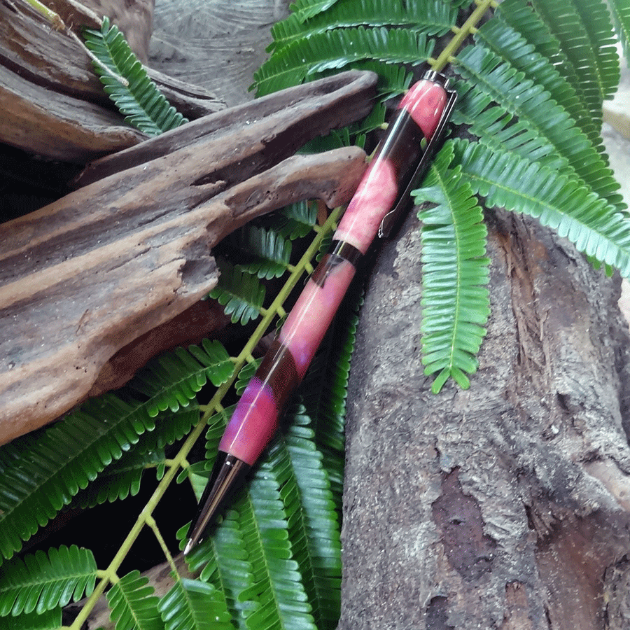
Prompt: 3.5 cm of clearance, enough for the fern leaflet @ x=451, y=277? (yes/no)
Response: Yes

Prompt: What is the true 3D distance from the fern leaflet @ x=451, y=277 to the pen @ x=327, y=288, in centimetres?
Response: 2.9 cm

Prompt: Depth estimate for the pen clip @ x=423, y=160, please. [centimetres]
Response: 16.9 cm

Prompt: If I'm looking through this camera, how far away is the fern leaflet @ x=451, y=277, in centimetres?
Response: 15.1 cm

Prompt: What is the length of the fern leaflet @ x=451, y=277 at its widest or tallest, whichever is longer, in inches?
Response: 2.1 in

